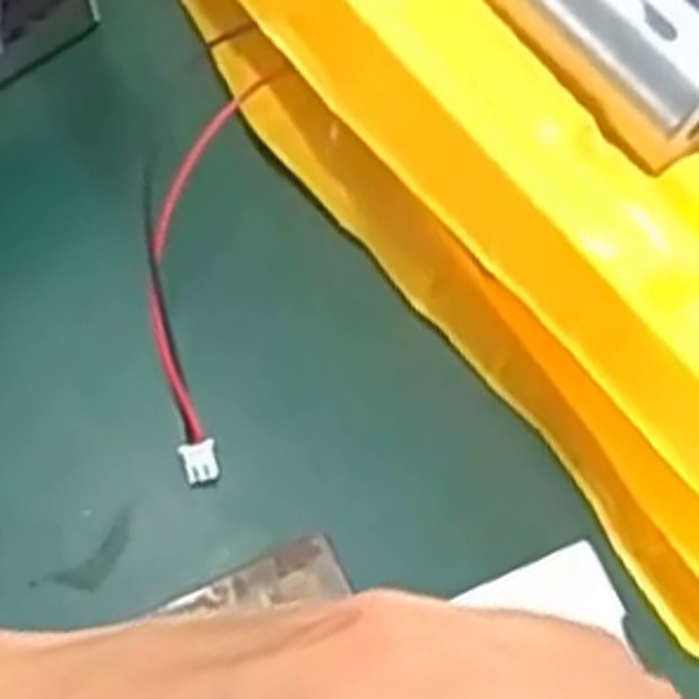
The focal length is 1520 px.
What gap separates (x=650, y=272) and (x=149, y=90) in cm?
15.7

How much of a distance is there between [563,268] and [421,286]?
0.041 m

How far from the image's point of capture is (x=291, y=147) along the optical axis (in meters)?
0.357

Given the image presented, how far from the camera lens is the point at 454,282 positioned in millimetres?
341

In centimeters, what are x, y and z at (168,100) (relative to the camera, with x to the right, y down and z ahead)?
(-4.7, -6.5, 38.9)

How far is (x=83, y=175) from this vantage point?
0.392 meters

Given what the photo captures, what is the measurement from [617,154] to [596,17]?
1.12 inches

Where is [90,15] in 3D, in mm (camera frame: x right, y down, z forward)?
(-65, -84, 377)

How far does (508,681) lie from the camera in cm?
22.8

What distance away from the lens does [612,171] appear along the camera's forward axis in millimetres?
306

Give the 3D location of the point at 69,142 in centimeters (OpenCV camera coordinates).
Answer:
(-7.3, -5.4, 38.9)

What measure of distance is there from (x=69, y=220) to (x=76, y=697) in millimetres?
181

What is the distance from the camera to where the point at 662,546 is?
1.058ft

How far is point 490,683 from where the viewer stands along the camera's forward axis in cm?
22.6

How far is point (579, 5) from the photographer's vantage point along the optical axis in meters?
0.308

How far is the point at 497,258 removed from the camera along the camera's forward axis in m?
0.314
